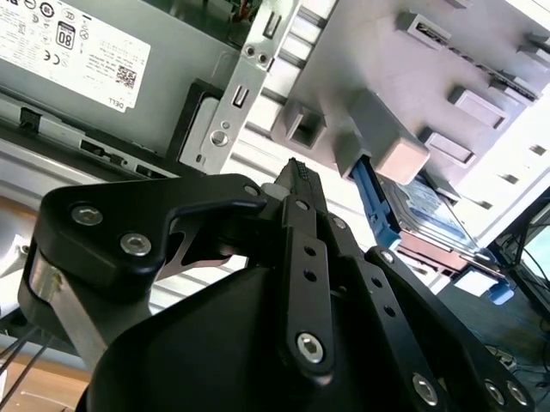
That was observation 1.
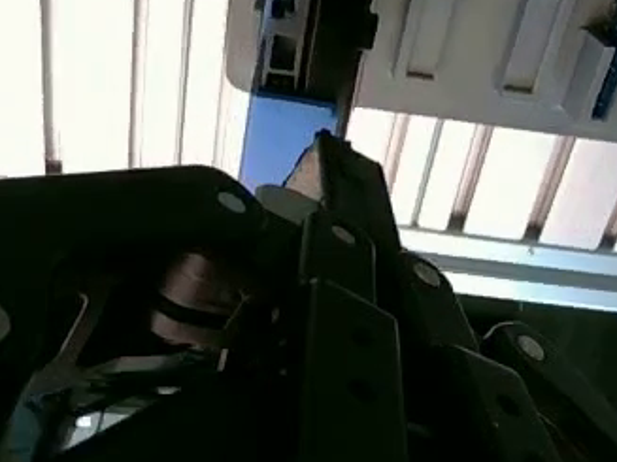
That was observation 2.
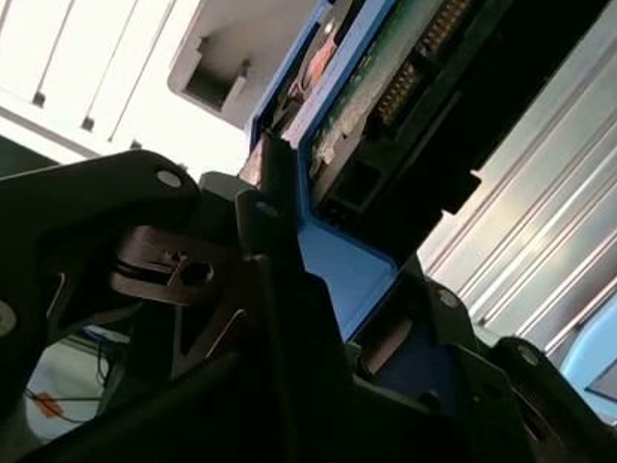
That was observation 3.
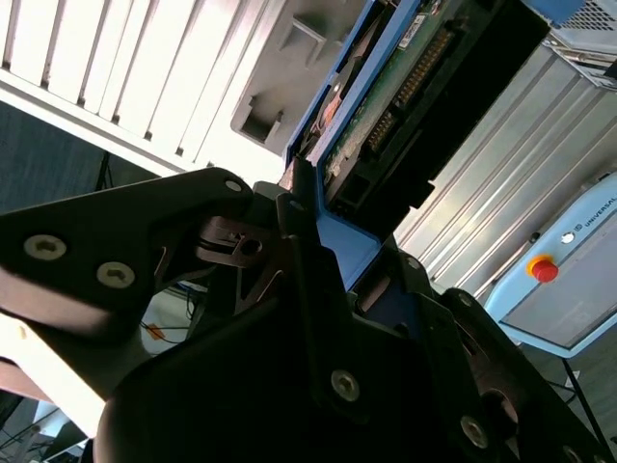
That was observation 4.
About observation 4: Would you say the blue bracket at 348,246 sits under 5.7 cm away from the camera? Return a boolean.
False
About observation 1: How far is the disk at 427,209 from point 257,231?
Around 22.8 cm
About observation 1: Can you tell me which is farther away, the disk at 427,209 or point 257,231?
The disk at 427,209
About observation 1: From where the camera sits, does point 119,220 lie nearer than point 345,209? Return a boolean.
True
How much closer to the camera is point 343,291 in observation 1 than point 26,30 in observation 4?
29.5 cm
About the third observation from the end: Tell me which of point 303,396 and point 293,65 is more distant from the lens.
Point 293,65
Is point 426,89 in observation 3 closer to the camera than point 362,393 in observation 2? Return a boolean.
False
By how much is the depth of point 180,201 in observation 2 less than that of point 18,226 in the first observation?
30.9 cm
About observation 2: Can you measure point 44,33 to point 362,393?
Around 28.8 cm
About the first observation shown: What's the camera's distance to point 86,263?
Around 7.0 cm
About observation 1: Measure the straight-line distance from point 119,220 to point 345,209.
Around 35.6 cm
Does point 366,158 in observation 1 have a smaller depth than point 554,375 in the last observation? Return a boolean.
True
